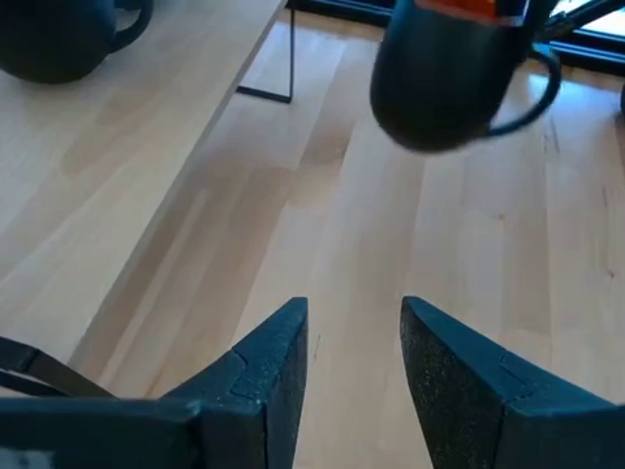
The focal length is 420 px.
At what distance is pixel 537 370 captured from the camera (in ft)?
0.22

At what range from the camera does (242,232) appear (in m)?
0.44

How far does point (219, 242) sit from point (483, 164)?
0.32 m

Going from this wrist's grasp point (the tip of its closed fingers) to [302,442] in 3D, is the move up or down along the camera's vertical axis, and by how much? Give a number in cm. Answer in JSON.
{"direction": "down", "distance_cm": 14.5}

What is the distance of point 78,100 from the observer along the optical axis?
31.9cm

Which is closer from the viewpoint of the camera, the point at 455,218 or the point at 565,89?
the point at 455,218

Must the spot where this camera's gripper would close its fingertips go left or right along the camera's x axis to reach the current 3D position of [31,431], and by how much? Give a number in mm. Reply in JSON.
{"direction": "left", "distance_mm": 34}

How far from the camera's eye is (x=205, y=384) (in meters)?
0.06

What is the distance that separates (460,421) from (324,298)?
1.087ft

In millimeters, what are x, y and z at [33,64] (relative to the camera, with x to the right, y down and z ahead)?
(-196, -119, 294)

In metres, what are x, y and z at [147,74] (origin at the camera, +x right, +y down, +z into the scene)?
(-0.133, -0.128, 0.339)

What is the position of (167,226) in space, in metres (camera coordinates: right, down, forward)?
(-0.151, -0.009, 0.437)

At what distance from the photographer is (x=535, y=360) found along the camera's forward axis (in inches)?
14.86

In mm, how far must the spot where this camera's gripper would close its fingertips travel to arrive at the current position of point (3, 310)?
216

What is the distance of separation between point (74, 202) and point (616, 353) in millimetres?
468

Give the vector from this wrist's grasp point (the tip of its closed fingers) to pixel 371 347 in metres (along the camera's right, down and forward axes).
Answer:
(0.043, 0.081, 0.268)

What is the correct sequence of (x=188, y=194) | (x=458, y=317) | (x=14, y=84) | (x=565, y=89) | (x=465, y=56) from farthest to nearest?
(x=565, y=89) > (x=188, y=194) > (x=458, y=317) > (x=14, y=84) > (x=465, y=56)

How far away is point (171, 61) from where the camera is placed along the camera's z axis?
1.148ft

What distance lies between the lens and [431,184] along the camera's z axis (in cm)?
48.4

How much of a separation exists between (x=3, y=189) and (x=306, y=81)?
40.0 cm

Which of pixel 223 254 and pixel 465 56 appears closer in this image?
pixel 465 56

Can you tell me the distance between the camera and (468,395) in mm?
69

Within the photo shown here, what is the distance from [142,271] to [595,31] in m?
0.73

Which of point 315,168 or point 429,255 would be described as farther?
point 315,168

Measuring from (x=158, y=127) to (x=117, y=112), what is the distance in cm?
3.5

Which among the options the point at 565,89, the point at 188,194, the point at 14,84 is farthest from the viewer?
the point at 565,89

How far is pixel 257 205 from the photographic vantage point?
1.498ft
